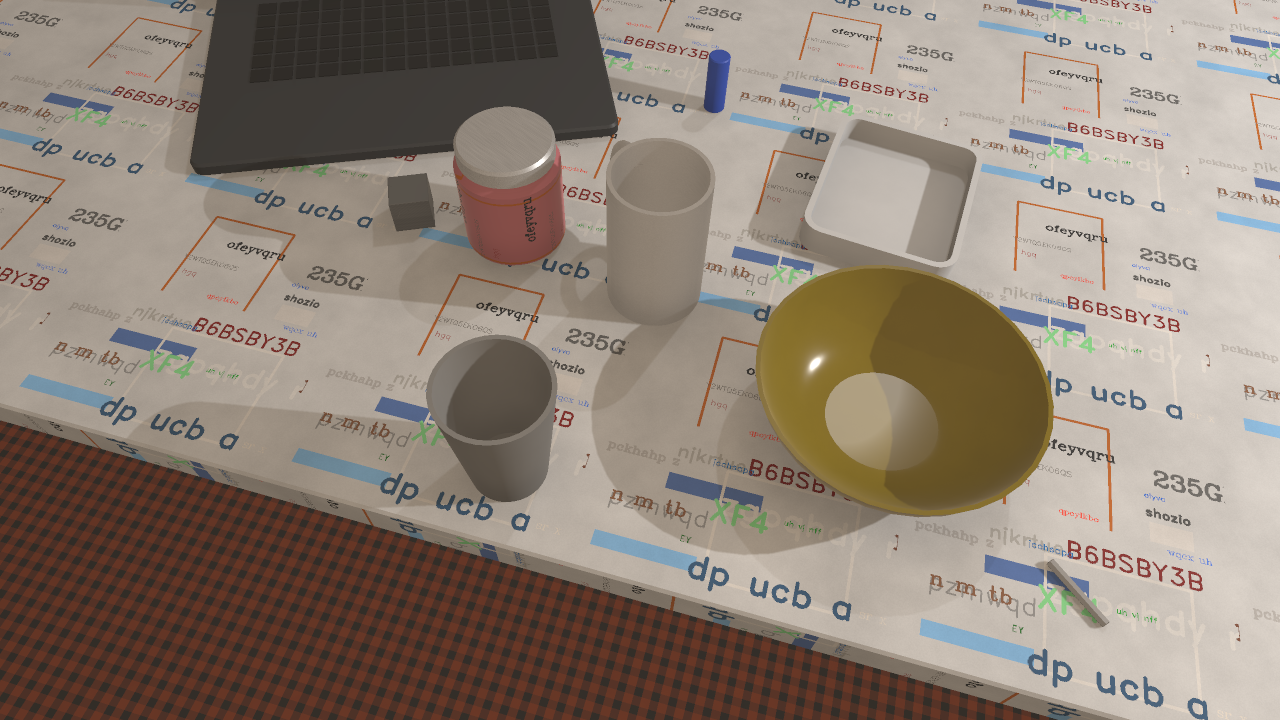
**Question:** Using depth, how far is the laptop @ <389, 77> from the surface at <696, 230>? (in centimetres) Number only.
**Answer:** 35.6

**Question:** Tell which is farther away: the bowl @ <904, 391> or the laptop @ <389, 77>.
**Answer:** laptop

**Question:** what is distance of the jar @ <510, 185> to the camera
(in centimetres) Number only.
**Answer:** 57.6

